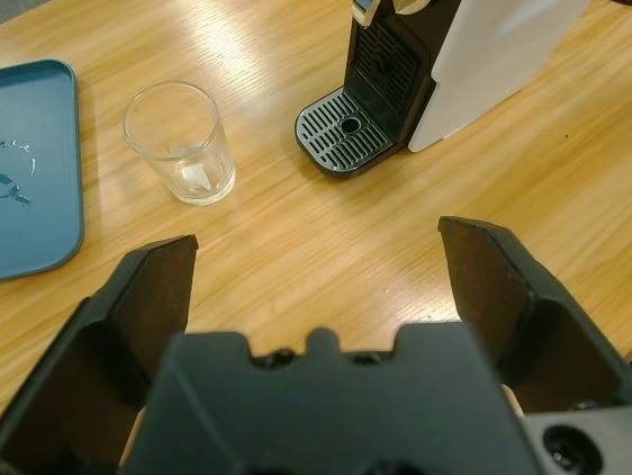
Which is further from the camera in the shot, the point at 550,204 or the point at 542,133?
the point at 542,133

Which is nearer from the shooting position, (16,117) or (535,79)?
(16,117)

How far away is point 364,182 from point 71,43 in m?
0.37

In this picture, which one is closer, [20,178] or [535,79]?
[20,178]

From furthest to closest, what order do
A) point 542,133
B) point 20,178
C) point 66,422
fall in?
point 542,133
point 20,178
point 66,422

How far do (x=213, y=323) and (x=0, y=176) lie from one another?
261 millimetres

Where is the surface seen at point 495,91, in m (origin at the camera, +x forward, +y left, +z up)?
(0.343, -0.178, 0.144)

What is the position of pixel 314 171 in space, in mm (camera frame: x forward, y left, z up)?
(347, 2, 67)

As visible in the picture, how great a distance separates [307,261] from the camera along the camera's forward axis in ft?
1.02

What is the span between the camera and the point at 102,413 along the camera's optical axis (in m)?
0.07

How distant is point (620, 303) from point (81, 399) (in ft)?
1.38

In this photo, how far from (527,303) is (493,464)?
0.05m

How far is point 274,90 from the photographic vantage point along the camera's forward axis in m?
0.38

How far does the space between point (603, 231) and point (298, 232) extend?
1.010ft

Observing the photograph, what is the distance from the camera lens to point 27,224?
30.9 cm

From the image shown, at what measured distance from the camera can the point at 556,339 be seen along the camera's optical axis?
0.07 m

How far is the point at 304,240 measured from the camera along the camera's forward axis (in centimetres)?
31.9

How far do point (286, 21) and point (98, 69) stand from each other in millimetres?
219

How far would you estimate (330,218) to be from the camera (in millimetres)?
329

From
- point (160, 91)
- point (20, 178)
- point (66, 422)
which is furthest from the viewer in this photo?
point (20, 178)

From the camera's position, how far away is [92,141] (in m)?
0.35

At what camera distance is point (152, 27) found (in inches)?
15.82

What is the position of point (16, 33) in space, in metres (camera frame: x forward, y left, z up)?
(0.391, 0.351, 0.239)
